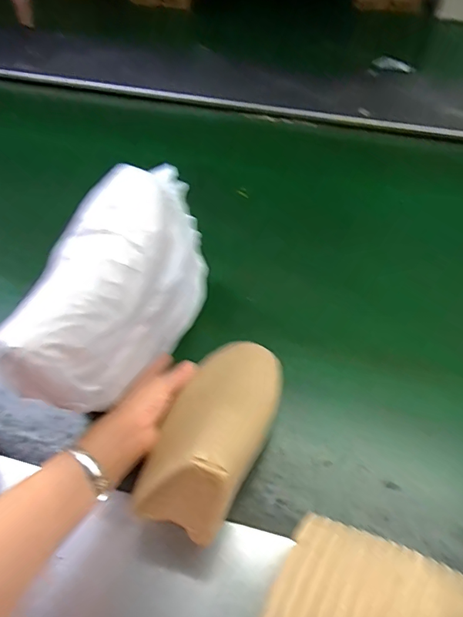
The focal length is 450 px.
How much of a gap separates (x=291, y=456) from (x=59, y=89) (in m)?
1.144

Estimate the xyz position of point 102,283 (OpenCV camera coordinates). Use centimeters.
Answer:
(-10.3, -2.0, 36.4)

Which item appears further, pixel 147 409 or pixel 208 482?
pixel 147 409

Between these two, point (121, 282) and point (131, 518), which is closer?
point (121, 282)

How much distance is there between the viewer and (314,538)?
0.355 metres

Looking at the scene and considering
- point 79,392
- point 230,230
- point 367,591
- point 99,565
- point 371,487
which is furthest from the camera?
point 230,230

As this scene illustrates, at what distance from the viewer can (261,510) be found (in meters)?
0.474

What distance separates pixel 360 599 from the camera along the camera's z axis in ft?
1.066

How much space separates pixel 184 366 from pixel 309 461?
175mm

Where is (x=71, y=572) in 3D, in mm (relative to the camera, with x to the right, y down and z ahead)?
(-150, 248, 427)

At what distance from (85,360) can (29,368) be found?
0.153ft

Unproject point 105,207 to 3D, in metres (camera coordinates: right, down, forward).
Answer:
(-0.122, -0.098, 0.440)

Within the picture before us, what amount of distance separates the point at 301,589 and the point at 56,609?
0.235 metres

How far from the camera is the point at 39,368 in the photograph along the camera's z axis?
33.6 cm

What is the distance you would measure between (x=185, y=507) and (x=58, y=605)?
16.6 cm

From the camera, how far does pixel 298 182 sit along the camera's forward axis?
103.7 cm

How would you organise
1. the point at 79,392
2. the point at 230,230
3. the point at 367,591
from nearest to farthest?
the point at 367,591, the point at 79,392, the point at 230,230

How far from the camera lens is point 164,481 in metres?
0.370

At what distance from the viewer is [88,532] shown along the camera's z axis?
0.448 metres

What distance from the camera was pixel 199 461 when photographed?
35.4 centimetres

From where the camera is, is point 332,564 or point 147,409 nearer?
point 332,564

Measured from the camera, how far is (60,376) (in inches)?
14.02

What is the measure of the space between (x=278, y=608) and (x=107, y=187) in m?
0.382
